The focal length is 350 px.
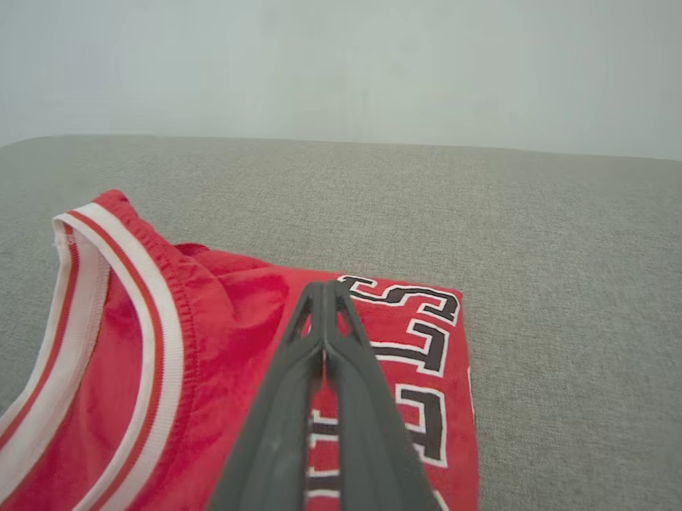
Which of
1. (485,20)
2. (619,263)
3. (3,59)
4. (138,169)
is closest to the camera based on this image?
(619,263)

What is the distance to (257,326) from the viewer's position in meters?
0.165

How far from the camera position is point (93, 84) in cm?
61.8

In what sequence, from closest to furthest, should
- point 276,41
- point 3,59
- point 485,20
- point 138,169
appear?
point 138,169
point 485,20
point 276,41
point 3,59

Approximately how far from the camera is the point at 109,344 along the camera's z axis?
177 mm

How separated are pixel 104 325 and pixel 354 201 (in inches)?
7.94

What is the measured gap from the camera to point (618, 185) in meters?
0.306

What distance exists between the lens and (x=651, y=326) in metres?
0.189

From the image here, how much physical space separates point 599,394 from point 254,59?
1.909 feet

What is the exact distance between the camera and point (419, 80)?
0.513 m

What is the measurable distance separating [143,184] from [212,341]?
0.250 m

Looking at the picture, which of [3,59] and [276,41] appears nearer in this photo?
[276,41]

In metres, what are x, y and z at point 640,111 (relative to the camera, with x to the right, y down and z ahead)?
(0.401, -0.194, 0.471)

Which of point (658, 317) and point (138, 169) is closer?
point (658, 317)

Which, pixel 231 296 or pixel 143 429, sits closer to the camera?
pixel 143 429

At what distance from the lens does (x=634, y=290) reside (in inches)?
8.20

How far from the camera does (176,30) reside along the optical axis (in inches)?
21.15

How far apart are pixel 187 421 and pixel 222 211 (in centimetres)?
19.2

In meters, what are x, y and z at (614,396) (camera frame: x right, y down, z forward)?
(0.134, 0.069, 0.163)

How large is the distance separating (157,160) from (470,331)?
362 millimetres

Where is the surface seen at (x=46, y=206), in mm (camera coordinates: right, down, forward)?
(-275, -46, 319)

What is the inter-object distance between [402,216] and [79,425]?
24.2cm

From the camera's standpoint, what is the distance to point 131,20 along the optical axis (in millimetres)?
541
